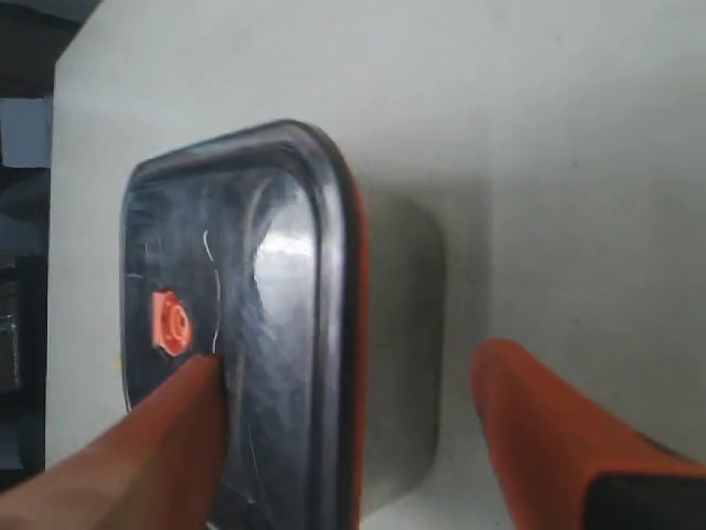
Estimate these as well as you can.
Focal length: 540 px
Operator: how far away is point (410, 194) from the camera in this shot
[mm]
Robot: 235 mm
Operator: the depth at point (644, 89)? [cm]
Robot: 16.1 cm
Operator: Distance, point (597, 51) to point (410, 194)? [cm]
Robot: 9.0 cm
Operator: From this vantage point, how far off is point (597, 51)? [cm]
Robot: 17.4 cm
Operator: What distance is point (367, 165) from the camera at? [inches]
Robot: 10.2 in
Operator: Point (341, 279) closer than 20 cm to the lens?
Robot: yep
